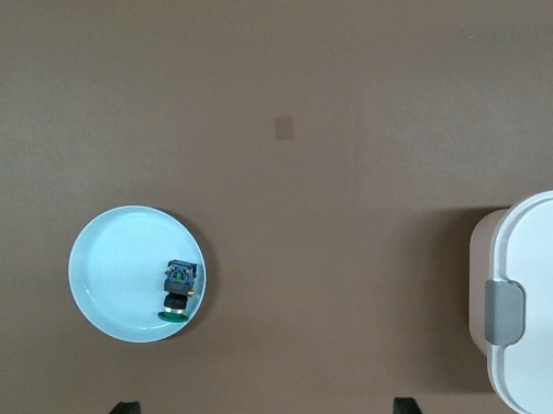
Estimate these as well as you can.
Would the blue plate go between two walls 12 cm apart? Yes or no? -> No
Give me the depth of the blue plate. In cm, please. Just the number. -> 58.3
